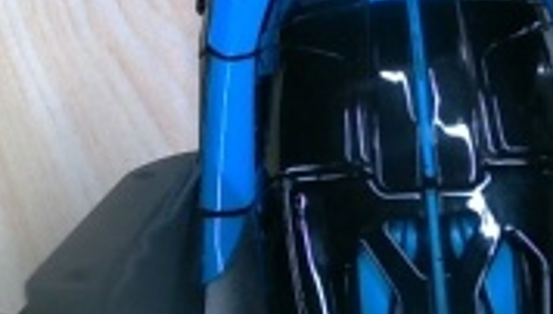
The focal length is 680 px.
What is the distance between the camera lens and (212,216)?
0.081 m

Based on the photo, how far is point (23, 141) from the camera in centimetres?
13.3

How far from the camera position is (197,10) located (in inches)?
5.45

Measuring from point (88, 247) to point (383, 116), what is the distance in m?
0.035

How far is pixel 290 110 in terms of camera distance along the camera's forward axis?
3.24 inches

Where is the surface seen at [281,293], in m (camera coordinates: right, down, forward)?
(0.001, 0.015, 0.075)

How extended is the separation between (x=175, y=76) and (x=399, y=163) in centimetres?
6.8

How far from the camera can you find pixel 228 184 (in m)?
0.082

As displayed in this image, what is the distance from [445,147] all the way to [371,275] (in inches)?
0.65

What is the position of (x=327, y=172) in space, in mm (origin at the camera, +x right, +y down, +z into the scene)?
(6, 2, 77)

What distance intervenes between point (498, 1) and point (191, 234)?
4.7 centimetres

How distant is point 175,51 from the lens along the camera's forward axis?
0.445 feet

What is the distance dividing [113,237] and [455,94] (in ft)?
0.134

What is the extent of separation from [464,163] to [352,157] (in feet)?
0.042

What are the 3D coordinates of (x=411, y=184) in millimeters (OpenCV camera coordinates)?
(15, 3, 74)

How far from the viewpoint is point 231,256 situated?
0.079m

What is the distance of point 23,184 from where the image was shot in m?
0.128

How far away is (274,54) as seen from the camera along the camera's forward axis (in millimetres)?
86
